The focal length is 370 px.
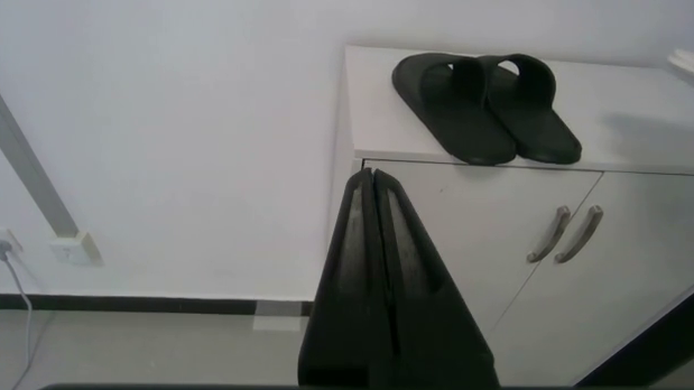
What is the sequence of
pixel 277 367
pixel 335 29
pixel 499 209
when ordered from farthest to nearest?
pixel 277 367
pixel 335 29
pixel 499 209

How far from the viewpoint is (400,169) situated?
0.37 m

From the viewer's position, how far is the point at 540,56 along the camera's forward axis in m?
0.64

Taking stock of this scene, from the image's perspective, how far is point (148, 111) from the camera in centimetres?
64.0

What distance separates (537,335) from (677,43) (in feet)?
1.91

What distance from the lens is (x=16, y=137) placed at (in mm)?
648

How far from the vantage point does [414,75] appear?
426 millimetres

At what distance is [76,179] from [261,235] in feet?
1.30

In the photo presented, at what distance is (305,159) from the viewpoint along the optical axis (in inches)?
28.46

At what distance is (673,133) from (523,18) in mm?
280

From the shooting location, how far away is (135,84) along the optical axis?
61.0 cm

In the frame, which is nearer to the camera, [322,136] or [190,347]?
[322,136]

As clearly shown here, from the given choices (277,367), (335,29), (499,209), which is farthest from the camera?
(277,367)

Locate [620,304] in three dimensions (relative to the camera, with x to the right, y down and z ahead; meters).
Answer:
(0.445, 0.178, 0.584)

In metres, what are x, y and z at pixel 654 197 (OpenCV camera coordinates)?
(0.368, 0.003, 0.431)

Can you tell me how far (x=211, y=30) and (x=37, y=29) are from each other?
0.882 ft

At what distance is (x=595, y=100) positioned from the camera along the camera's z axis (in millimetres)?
525

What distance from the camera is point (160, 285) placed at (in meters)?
0.95

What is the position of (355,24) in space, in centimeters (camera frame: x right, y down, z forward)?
(1.3, -27.5, 57.9)

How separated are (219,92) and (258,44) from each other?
4.43 inches

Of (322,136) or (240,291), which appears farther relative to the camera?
(240,291)

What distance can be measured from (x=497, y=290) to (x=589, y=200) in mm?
190
